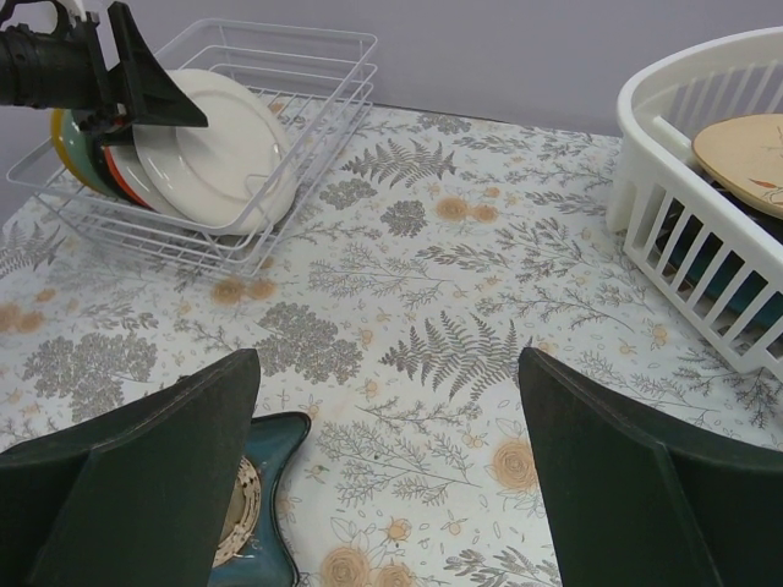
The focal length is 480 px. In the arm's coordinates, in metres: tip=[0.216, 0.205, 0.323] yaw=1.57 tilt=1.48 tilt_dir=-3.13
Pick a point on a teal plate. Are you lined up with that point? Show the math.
Teal plate: pixel (262, 563)
Where the gripper would land if it went straight down: (433, 531)
Error right in the picture ≈ -0.137 m
Error up in the picture ≈ -0.026 m
Picture right, in the arm's axes = (cos(yaw), sin(yaw)) = (cos(1.57), sin(1.57)) = (0.001, 1.000)
Picture up, in the arm's axes = (-sin(yaw), cos(yaw)) = (-1.000, 0.001)
Move = error right × picture right + error up × picture up = -0.137 × (0.001, 1.000) + (-0.026) × (-1.000, 0.001) = (0.026, -0.137) m
Goal = tip + move = (0.216, 0.205) + (0.026, -0.137) = (0.242, 0.068) m
Length of the move = √(0.026² + (-0.137)²) = 0.139 m
Lined up (within 0.02 m)? 0.139 ≥ 0.02, so no
